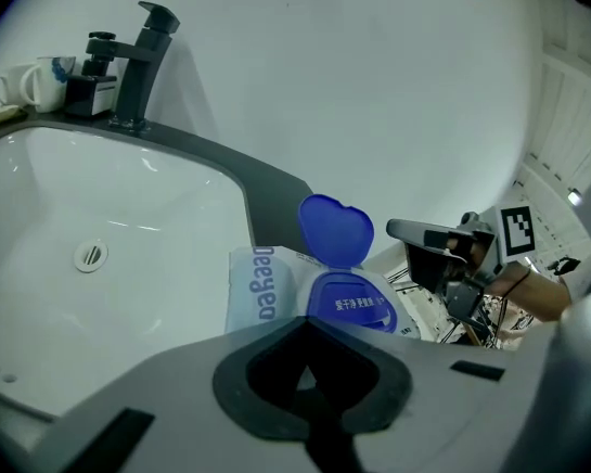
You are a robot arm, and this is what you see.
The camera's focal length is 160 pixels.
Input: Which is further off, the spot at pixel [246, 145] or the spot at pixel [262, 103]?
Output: The spot at pixel [246, 145].
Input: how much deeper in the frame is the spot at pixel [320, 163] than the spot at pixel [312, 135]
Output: 63 mm.
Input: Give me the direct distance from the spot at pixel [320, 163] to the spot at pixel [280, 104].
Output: 181 mm.
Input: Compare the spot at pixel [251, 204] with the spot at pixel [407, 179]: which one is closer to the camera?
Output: The spot at pixel [251, 204].
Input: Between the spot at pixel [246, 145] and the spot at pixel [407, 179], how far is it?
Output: 616 mm.
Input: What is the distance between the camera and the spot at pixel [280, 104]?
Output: 285 mm.
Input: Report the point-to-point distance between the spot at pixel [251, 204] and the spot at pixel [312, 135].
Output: 258 mm.
